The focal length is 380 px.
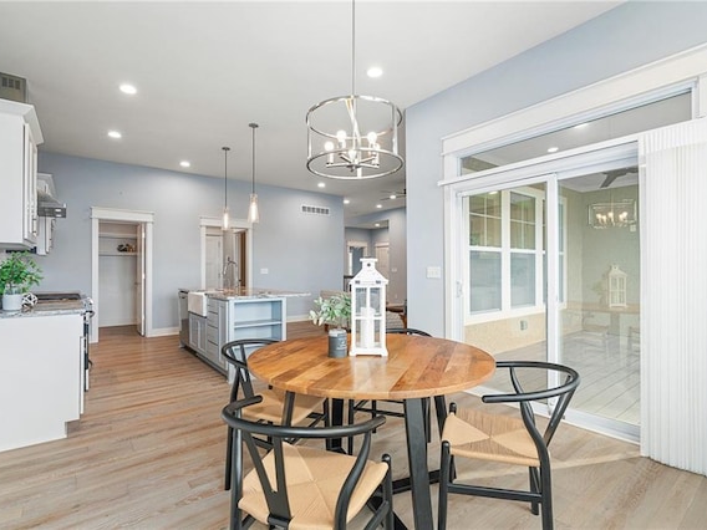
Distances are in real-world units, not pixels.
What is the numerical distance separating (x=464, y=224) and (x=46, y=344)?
140 inches

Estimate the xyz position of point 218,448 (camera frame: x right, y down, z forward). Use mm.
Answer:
(-907, 1231, 2500)

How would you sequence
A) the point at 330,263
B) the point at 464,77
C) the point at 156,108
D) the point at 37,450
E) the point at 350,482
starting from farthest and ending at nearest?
the point at 330,263 > the point at 156,108 > the point at 464,77 > the point at 37,450 > the point at 350,482

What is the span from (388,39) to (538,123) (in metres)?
1.37

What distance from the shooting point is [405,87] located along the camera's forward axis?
3.71 m

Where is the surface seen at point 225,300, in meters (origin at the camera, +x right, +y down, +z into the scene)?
(-1.39, 0.39, 4.05)

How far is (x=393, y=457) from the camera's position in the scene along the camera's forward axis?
2368mm

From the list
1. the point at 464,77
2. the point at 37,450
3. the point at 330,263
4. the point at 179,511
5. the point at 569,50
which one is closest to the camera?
the point at 179,511

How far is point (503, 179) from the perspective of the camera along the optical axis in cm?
333

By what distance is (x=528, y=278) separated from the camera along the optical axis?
337 cm

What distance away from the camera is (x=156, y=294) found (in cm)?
668

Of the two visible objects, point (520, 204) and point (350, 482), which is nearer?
point (350, 482)

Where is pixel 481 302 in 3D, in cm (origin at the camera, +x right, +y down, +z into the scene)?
(125, 37, 370)

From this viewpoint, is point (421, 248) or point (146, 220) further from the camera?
point (146, 220)

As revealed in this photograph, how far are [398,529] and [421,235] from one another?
2788 millimetres

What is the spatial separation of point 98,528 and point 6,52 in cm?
371

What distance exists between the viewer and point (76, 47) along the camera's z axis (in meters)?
3.03

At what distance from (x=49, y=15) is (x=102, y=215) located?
13.6 feet

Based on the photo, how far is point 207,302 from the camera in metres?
4.59

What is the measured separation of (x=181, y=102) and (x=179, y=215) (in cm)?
333

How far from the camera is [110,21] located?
107 inches

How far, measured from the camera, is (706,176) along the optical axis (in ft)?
7.15

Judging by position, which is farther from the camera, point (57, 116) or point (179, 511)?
point (57, 116)
